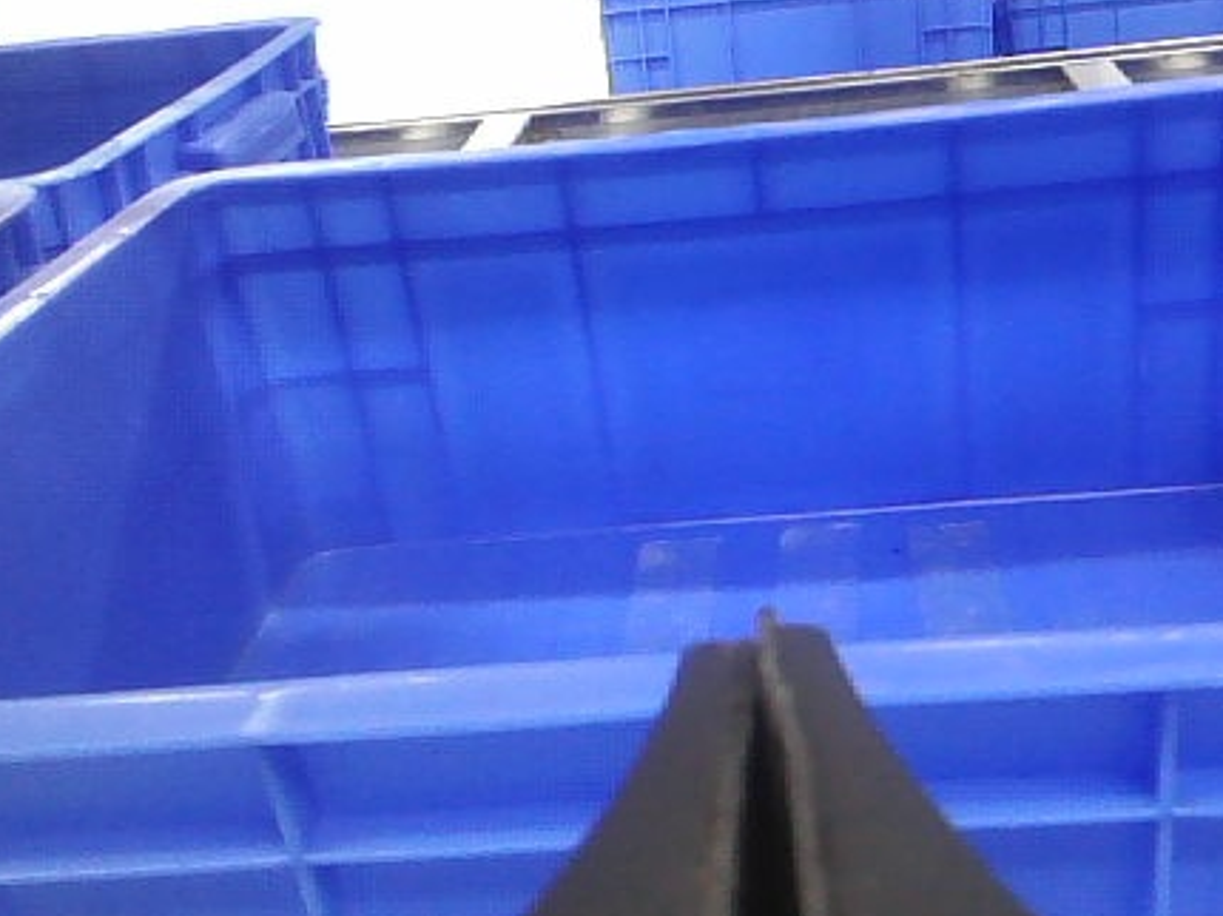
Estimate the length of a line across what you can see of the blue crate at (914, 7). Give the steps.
True span ≈ 41.4 cm
Edges: (607, 40), (992, 1)
Span in pixels = √((992 - 607)² + (40 - 1)²) = 387 px
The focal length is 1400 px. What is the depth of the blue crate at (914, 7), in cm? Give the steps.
Distance = focal length · true span / span in pixels = 1400 · 41.4 / 387 = 149.8 cm
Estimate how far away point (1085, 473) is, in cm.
54.2
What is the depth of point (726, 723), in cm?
9.6
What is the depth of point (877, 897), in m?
0.075
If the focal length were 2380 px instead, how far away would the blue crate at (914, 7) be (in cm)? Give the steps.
Distance = focal length · true span / span in pixels = 2380 · 41.4 / 387 = 254.6 cm
